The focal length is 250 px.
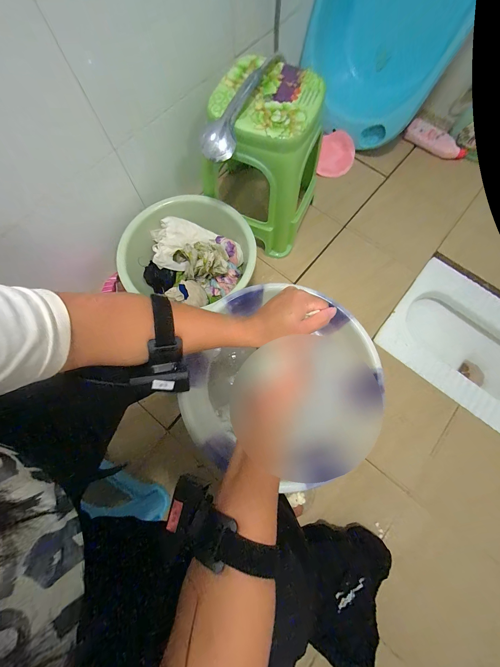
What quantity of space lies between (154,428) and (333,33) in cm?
130.5

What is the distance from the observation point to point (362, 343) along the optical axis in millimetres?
582

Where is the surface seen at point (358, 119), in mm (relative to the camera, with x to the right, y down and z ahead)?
(372, -734, 849)

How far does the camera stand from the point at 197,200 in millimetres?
721

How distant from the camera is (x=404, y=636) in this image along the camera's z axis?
1.833ft

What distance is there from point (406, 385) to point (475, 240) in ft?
1.87

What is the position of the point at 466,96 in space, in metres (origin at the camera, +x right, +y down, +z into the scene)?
(0.786, -0.861, 0.898)

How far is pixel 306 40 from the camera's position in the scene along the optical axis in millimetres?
758

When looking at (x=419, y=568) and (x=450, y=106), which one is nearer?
(x=419, y=568)

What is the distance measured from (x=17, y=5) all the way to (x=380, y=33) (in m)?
0.96

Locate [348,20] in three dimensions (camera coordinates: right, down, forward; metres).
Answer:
(0.302, -0.959, 0.757)

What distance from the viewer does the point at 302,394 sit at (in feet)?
2.05

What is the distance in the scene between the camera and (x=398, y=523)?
2.057 feet

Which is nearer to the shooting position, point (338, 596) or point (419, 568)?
point (338, 596)

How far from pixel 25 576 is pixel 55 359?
0.17m

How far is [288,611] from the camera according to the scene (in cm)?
51.0

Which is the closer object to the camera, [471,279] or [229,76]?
[229,76]

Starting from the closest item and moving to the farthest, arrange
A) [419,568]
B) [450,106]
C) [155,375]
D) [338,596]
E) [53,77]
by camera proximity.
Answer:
[155,375]
[53,77]
[338,596]
[419,568]
[450,106]

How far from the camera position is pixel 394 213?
0.88 meters

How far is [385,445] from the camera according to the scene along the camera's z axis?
2.258ft

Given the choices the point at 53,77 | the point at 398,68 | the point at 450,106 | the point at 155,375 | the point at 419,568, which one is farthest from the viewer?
the point at 450,106

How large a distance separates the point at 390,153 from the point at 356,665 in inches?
55.79

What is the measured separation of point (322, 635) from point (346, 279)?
2.799ft
